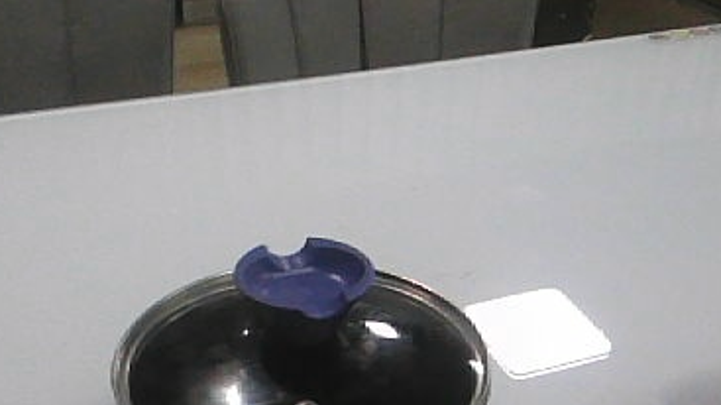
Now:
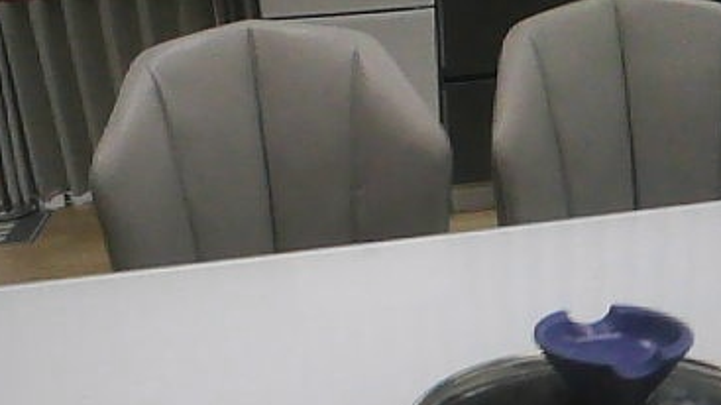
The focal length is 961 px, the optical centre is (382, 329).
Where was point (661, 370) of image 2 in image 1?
[345, 308]
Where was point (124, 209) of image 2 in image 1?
out of view
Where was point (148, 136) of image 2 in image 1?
out of view
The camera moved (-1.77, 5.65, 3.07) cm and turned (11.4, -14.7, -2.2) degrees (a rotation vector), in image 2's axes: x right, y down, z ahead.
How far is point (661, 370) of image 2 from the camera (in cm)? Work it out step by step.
In image 1: (345, 308)
Lens distortion: small
With the camera's turn undone = (345, 308) rotated by (-11.4, 14.7, 2.2) degrees = (594, 507)
Parallax in y = 507 − 370 = 137 px
Pixels from centre = 507 − 329 = 178 px
Depth = (focal length × move down − pixels from centre × move ahead) / parallax = (961 × 5.65 − 178 × 3.07) / 137 = (5429.65 − 546.46) / 137 = 4883.19 / 137 = 35.6 cm
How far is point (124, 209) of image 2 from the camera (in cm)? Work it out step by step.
In image 1: out of view, so can't triangulate
Depth by eye ≈ 127.1 cm
